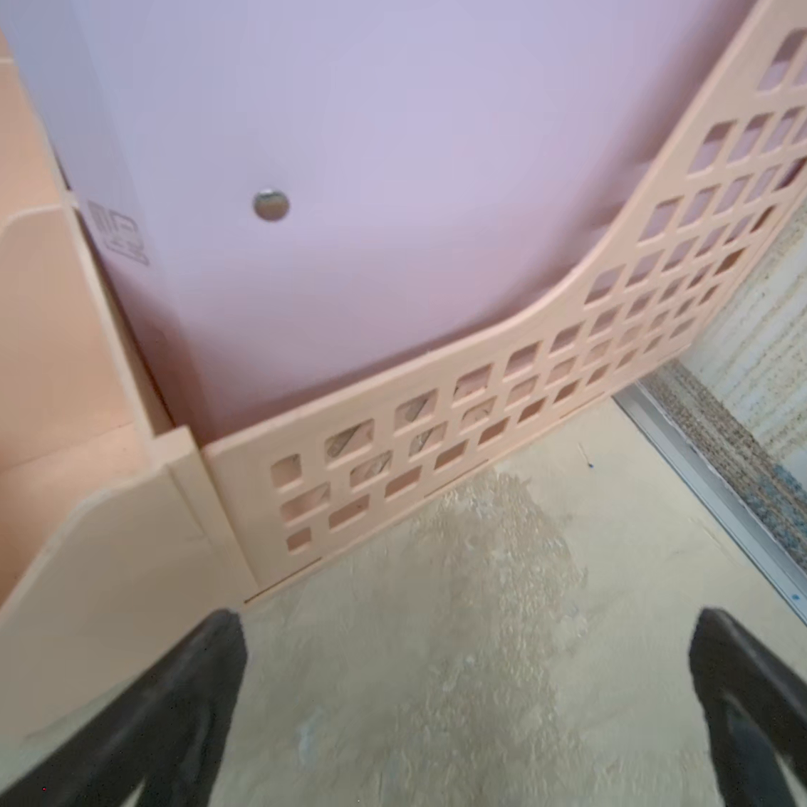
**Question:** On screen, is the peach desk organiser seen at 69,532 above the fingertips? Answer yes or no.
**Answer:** yes

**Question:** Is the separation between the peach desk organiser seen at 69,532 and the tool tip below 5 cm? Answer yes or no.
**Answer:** no

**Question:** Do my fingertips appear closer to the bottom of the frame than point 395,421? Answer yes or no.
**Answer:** yes

